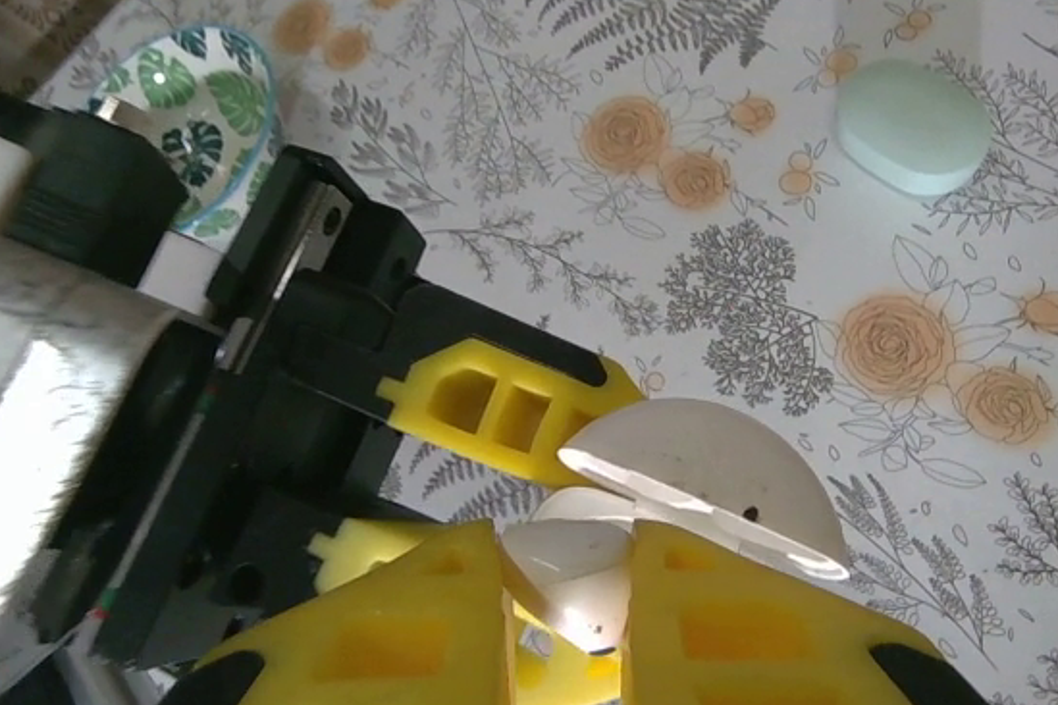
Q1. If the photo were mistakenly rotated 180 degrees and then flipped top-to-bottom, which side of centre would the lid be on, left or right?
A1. left

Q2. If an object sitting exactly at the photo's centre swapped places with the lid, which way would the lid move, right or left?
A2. left

